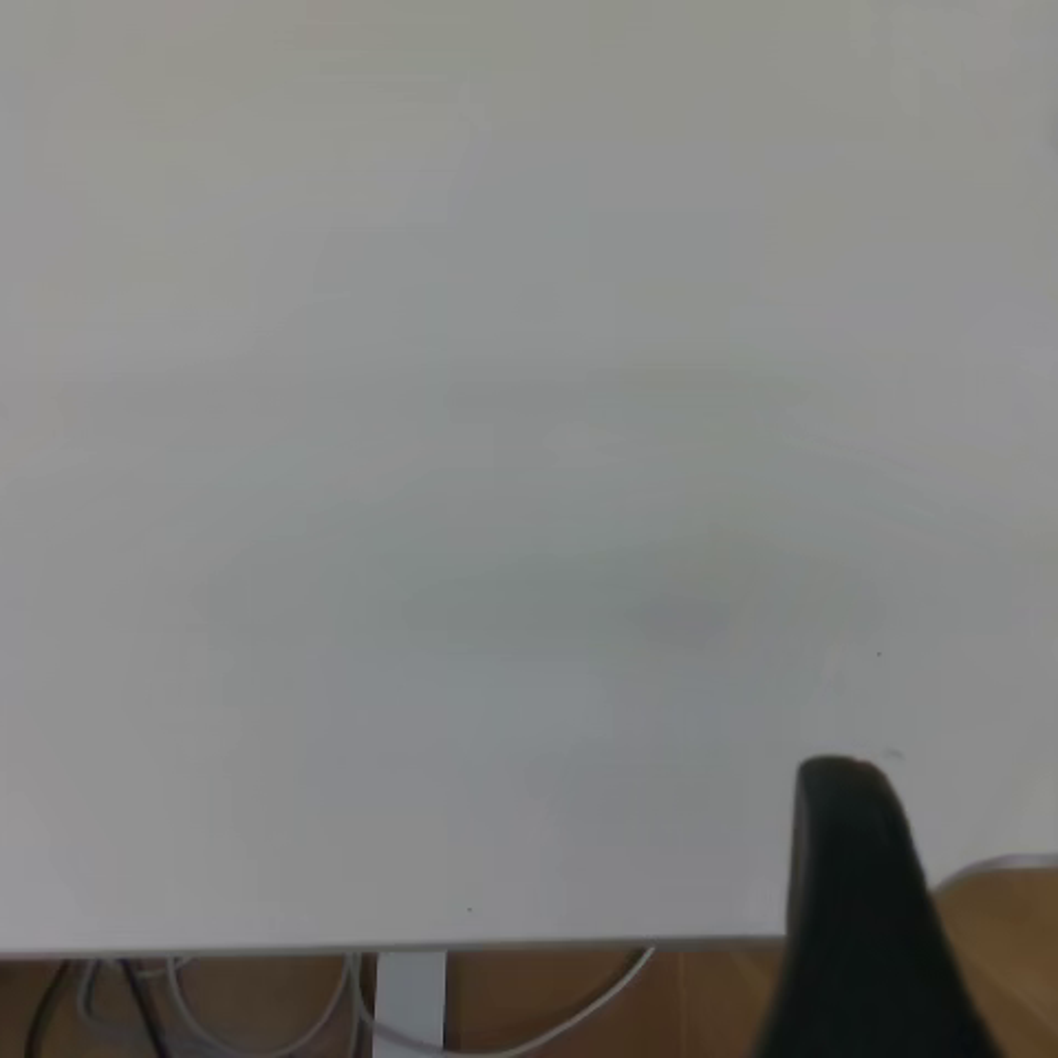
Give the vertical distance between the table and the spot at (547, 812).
~0.0 in
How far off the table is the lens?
~18.0 in
